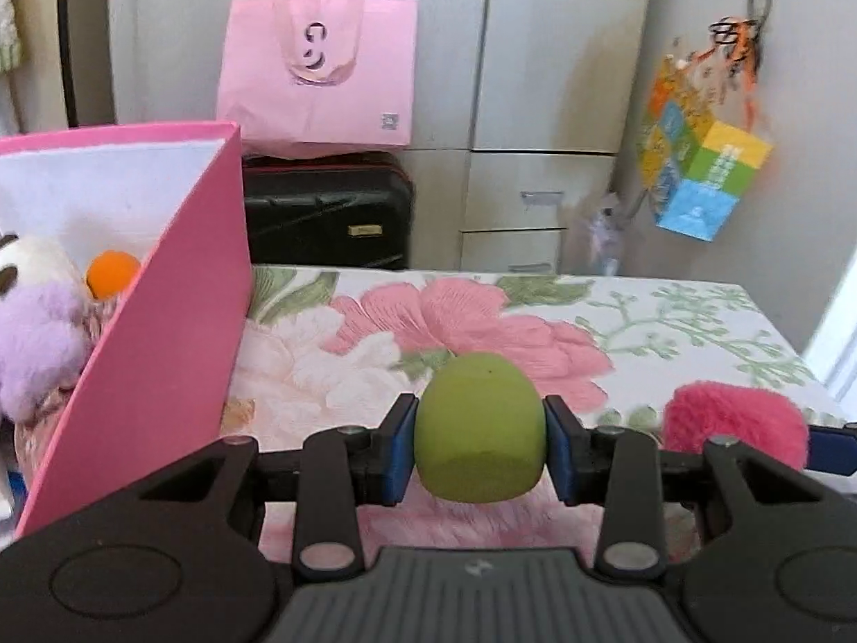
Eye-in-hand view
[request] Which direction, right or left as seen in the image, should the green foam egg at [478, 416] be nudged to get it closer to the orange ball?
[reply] left
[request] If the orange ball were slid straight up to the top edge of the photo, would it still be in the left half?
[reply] yes
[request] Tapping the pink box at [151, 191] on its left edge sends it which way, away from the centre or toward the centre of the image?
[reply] toward the centre
